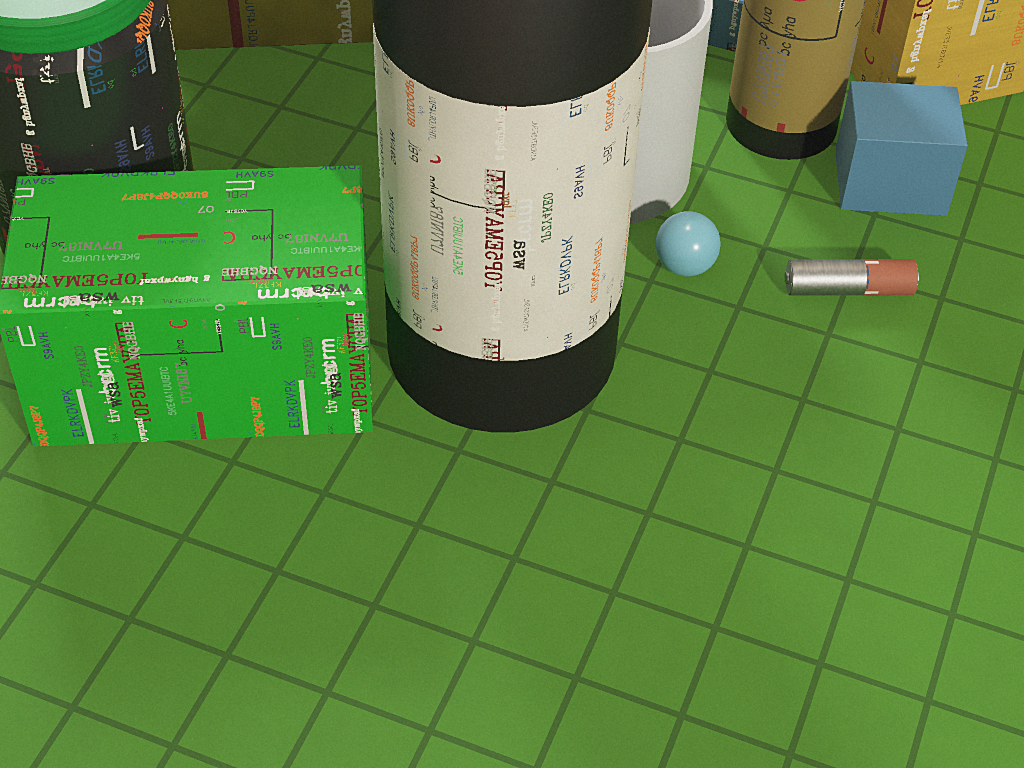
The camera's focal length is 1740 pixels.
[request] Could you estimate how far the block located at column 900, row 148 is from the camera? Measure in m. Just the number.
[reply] 0.699
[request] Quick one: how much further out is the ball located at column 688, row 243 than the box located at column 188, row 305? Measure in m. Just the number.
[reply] 0.096
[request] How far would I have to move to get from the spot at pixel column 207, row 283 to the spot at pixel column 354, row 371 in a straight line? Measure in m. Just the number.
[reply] 0.061
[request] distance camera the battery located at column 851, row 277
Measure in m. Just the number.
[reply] 0.683
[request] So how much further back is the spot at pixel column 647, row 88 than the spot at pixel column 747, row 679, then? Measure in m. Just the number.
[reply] 0.088
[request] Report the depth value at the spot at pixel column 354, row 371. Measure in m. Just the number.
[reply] 0.615
